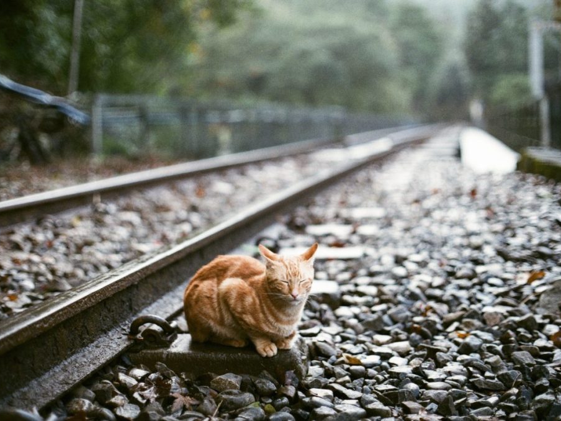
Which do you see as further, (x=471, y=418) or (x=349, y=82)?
(x=349, y=82)

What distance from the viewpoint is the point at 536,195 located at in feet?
21.3

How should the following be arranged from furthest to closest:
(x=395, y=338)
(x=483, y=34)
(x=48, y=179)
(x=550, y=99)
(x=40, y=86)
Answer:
(x=483, y=34)
(x=40, y=86)
(x=550, y=99)
(x=48, y=179)
(x=395, y=338)

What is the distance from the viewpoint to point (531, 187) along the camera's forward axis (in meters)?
7.21

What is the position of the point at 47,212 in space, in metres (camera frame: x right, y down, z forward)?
(-2.15, 0.02, 5.63)

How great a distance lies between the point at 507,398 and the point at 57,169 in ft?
29.5

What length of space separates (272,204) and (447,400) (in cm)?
372

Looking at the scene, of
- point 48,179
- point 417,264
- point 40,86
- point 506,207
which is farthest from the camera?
point 40,86

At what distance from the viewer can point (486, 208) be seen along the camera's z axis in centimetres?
630

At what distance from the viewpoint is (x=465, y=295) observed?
3.69 m

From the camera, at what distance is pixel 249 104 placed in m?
20.7

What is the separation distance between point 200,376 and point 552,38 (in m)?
10.3

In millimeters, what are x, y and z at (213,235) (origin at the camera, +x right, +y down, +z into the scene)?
(-467, 176, 4268)

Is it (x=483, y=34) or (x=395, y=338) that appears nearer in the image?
(x=395, y=338)

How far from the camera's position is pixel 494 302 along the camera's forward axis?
3.52 metres

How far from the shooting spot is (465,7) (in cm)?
2579

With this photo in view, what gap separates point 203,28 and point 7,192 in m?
23.2

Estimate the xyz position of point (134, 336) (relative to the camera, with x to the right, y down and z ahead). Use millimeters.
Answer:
(-660, 570, 2752)

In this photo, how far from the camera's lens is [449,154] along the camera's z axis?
14.3 m

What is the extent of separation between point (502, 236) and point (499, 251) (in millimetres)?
577

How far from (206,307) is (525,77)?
2185cm

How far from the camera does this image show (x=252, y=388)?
8.35 ft

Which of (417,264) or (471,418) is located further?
(417,264)
